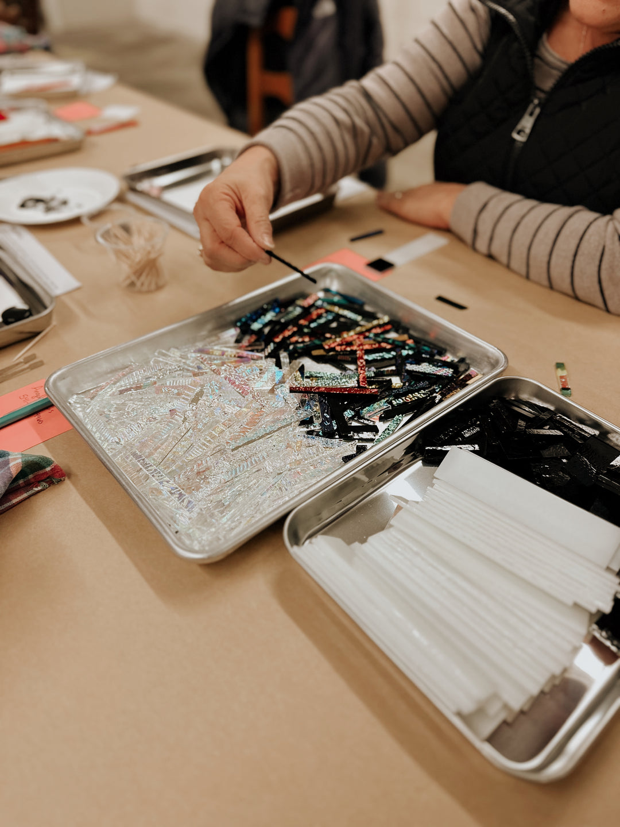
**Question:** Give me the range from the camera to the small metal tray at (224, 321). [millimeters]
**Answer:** 522 millimeters

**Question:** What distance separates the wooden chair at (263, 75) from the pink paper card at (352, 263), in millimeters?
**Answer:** 660 millimeters

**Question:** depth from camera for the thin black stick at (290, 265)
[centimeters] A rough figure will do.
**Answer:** 51 centimeters

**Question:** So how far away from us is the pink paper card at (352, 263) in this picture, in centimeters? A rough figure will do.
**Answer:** 60 centimeters

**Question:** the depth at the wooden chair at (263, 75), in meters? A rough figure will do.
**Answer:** 1.10 meters

